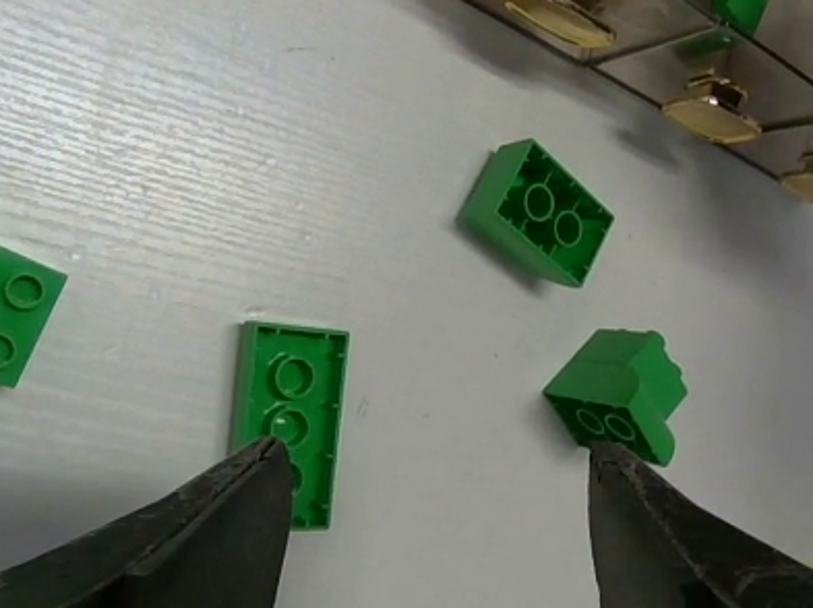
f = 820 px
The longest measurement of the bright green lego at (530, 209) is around 0.052 m.
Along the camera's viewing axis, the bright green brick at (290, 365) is 0.254 m out.
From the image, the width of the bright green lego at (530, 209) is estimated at 0.036 m.
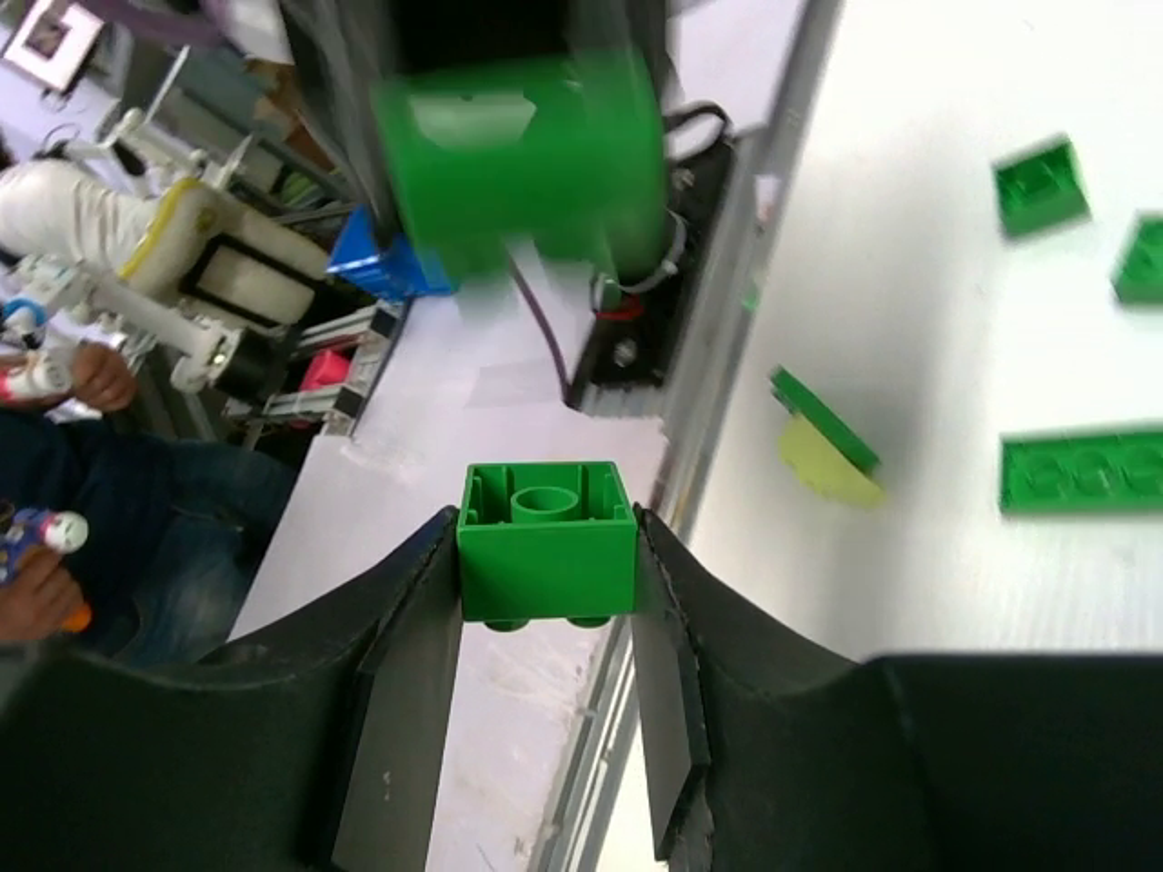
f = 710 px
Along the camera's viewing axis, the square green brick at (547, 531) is 0.128 m out.
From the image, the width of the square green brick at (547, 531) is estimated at 0.032 m.
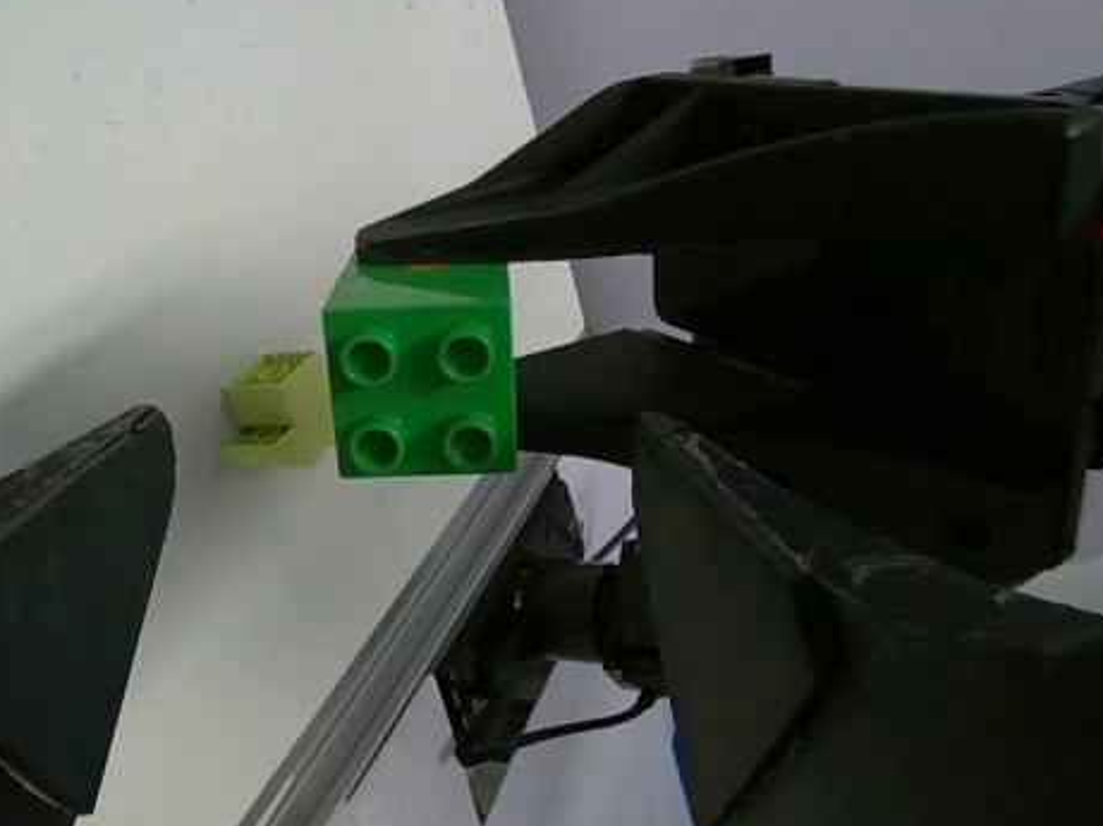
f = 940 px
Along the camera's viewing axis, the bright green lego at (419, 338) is 0.157 m out.
